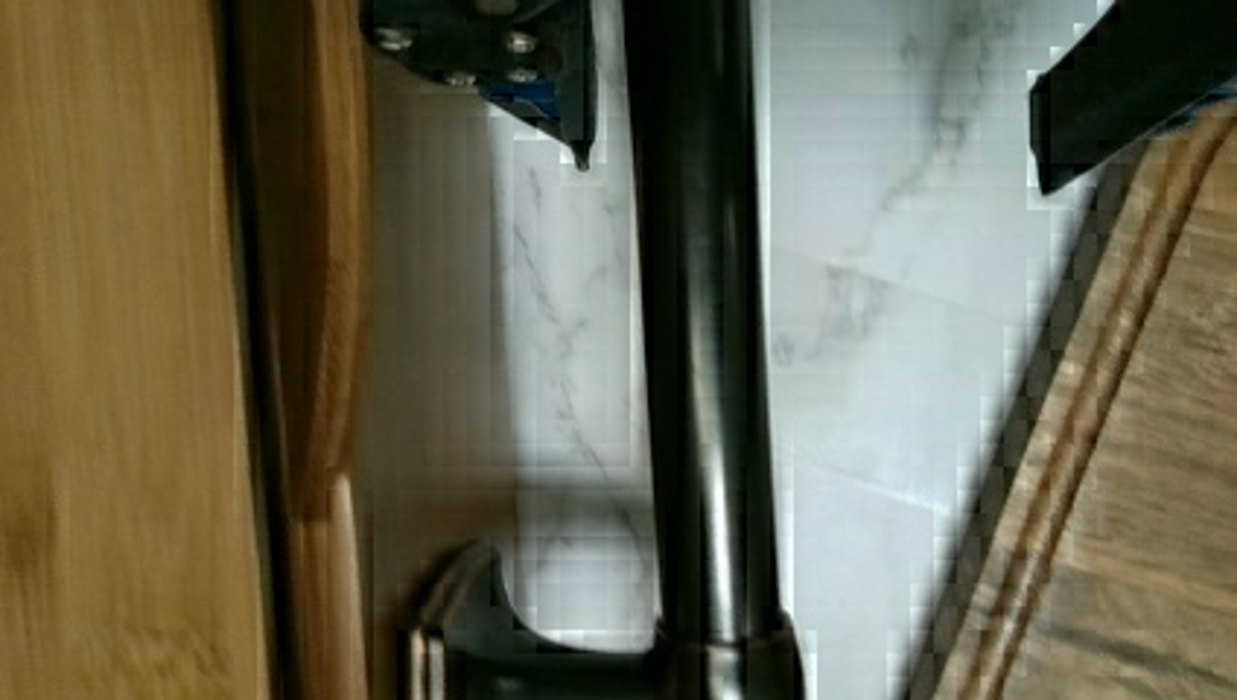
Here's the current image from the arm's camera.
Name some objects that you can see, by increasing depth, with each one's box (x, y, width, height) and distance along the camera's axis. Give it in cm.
light wooden panel: [0, 0, 268, 700]; 11.4 cm
black metal pole: [624, 0, 161, 645]; 14.5 cm
light wooden panel: [937, 108, 300, 589]; 21.1 cm

